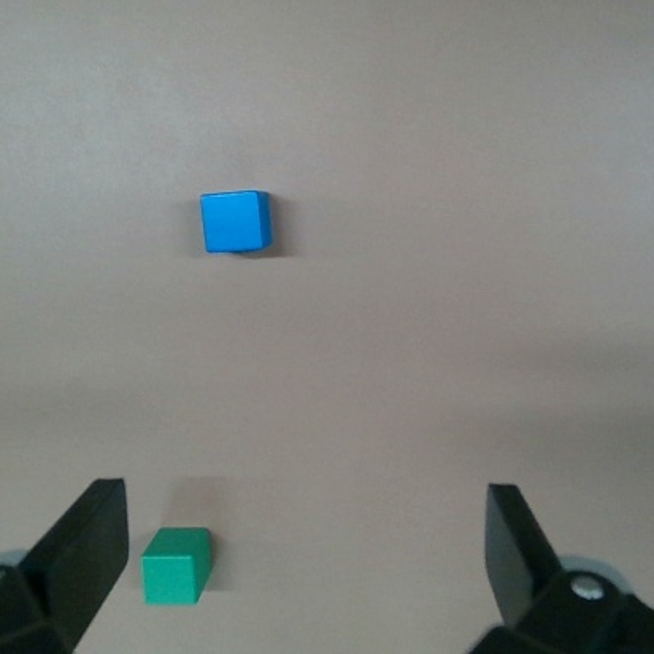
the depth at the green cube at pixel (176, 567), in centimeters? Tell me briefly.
Roughly 56.2 cm from the viewpoint.
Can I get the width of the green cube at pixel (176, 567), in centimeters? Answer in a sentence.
I'd estimate 6.7 cm.
